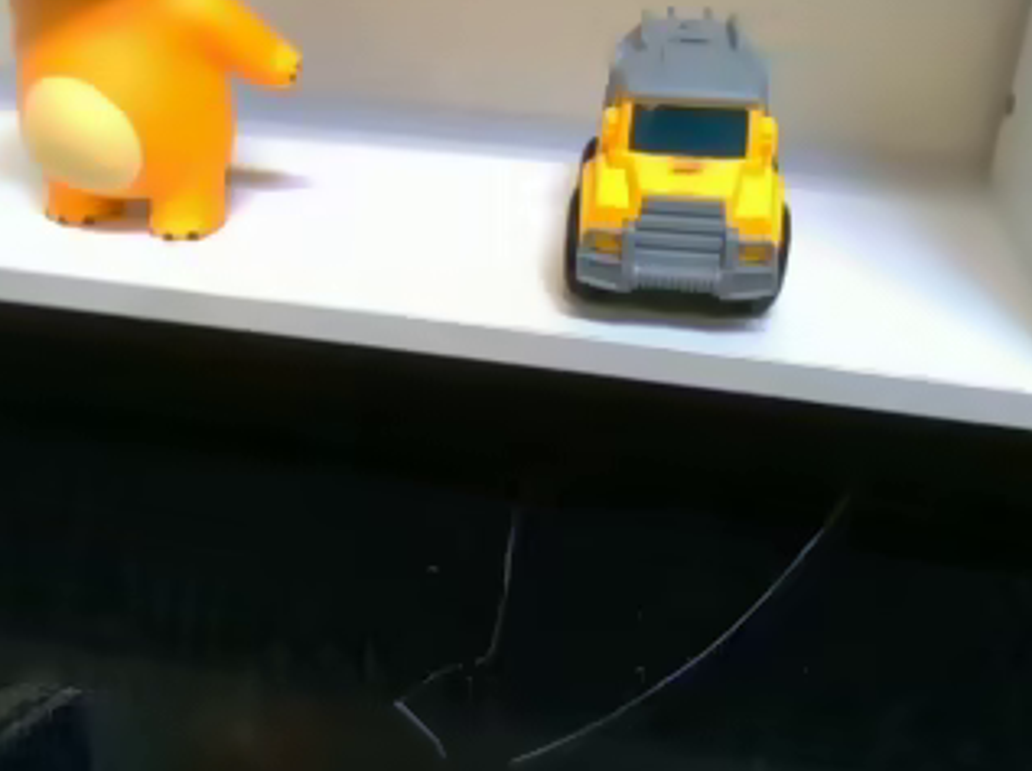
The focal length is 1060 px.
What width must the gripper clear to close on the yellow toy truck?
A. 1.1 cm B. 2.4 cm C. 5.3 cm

C

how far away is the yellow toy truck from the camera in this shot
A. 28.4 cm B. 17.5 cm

A

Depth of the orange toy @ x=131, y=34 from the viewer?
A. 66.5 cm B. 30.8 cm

B

